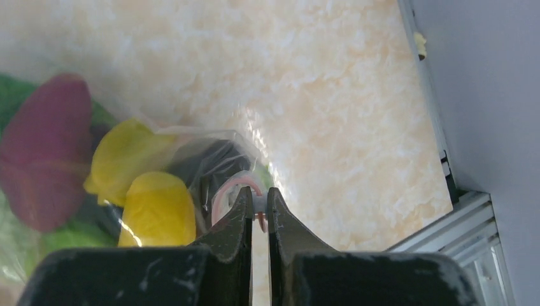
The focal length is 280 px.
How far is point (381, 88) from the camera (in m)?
0.368
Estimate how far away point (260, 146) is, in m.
0.331
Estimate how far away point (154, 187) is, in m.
0.177
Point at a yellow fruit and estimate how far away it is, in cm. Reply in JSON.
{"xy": [158, 217], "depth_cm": 16.8}
